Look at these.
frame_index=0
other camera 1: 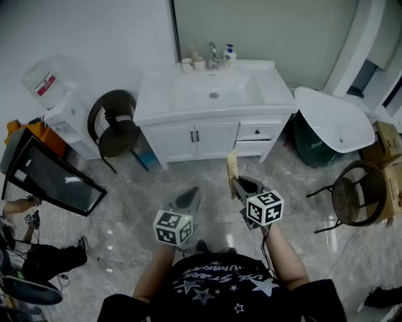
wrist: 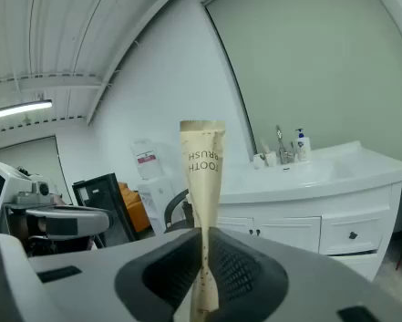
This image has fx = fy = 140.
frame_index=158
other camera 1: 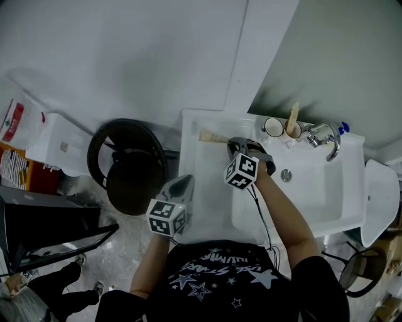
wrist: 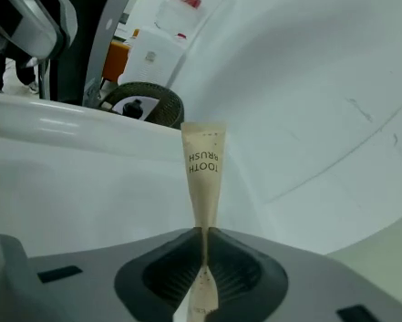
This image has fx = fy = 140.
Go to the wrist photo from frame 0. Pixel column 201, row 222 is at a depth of 0.108 m.
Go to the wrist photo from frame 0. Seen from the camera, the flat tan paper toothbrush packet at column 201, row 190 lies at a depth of 0.114 m.
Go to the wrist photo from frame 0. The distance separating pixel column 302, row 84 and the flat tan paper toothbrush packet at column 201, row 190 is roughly 1.143 m.
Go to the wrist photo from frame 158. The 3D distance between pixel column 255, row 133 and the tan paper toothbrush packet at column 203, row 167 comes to 0.155 m.
